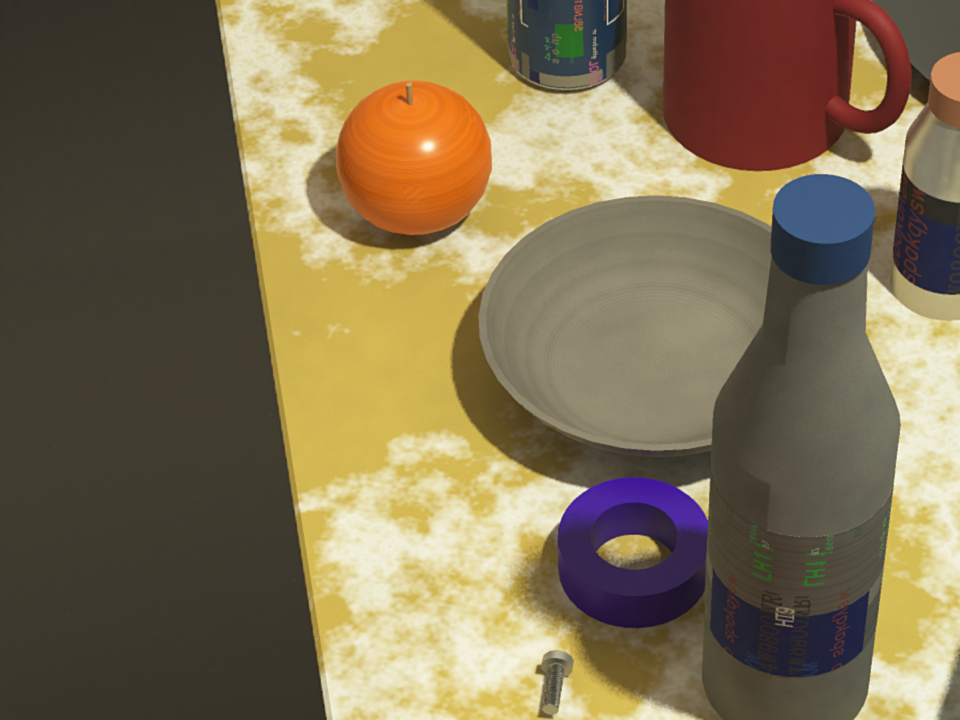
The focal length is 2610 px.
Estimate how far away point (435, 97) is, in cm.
107.1
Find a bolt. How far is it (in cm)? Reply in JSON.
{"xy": [556, 673], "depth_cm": 93.2}
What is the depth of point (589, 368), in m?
1.039
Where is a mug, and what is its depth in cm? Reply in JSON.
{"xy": [773, 78], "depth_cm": 108.2}
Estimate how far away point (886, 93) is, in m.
1.075
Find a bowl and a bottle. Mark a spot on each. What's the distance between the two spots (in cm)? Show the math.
Bowl: at (628, 319), depth ≈ 105.7 cm
Bottle: at (801, 476), depth ≈ 81.5 cm
Difference across the image ≈ 6.6 cm
Depth difference = 105.7 - 81.5 = 24.2 cm
Distance = √(difference across the image² + depth difference²) = √(6.6² + 24.2²) = 25.1 cm
